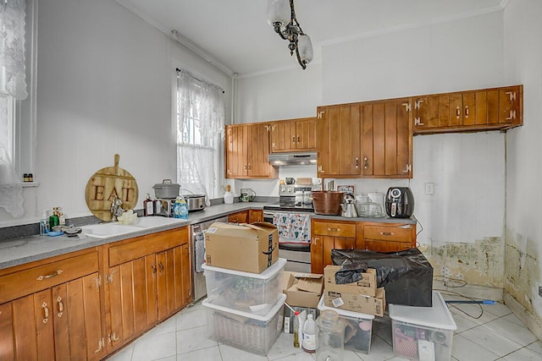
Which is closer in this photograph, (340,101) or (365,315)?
(365,315)

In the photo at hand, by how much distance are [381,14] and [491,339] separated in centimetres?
333

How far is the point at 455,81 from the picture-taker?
121 inches

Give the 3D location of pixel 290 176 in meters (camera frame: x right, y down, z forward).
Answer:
(0.30, -0.07, 4.32)

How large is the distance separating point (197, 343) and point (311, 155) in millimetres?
2633

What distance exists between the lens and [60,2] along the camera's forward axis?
88.2 inches

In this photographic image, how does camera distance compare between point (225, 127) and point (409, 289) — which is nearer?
point (409, 289)

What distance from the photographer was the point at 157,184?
3025mm

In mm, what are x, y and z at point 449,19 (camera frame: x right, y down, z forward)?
(2036, -1838, 3086)

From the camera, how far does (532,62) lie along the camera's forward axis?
2385 millimetres

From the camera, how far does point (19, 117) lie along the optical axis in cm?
197

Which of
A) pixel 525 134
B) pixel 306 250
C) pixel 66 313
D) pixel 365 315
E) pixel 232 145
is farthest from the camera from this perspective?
pixel 232 145

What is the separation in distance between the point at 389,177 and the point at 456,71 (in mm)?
1426

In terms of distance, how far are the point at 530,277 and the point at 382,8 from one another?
2.99 m

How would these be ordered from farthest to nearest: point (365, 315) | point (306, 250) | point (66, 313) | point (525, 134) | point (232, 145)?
point (232, 145)
point (306, 250)
point (525, 134)
point (365, 315)
point (66, 313)

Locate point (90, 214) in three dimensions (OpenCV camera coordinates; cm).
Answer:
(-163, 31, 244)

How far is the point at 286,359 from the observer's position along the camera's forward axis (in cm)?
197

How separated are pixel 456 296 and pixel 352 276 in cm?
181

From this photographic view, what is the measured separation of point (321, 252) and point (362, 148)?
1.30 m

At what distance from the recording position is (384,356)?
2.01 metres

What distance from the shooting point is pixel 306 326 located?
2.08 meters

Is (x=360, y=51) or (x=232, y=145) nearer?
(x=360, y=51)

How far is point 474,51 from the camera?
9.87 ft
